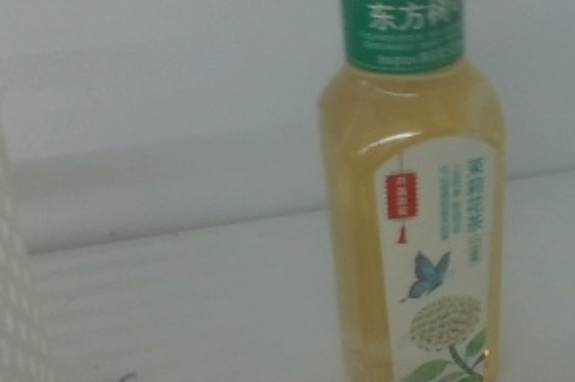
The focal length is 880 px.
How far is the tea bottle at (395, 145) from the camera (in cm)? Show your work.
Physical size: about 6.1 cm
Endpoints: (325, 152), (503, 135)
Size in the image = sqrt((503 - 325)^2 + (152 - 135)^2) = 179 px
Distance from the camera = focal length * physical size / size in the image = 880 * 6.1 / 179 = 30.0 cm
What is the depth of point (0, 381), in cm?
25.4
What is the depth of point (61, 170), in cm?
46.3
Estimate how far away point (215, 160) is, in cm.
48.0
